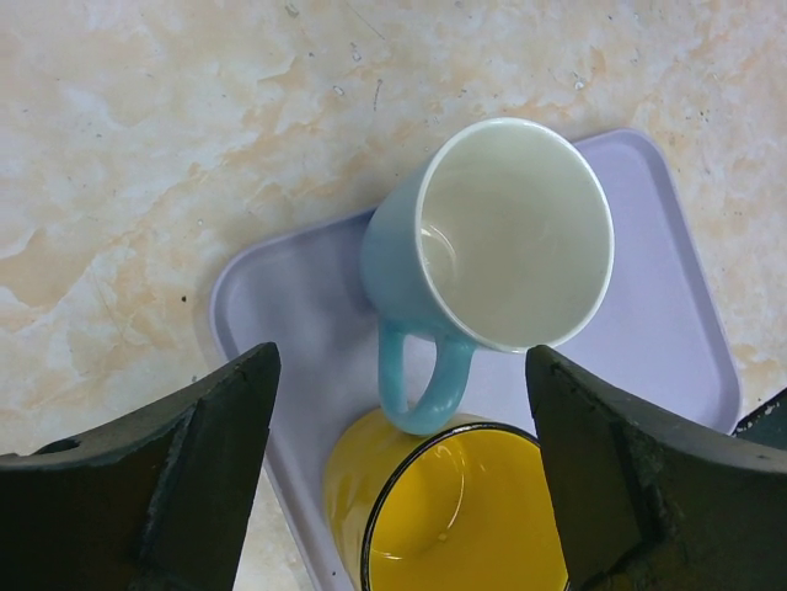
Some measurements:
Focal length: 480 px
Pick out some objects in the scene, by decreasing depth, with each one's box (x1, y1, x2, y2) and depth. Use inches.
1. lavender plastic tray: [209, 129, 740, 591], 12.6 in
2. yellow mug: [323, 410, 568, 591], 9.5 in
3. light blue mug: [360, 118, 614, 435], 8.8 in

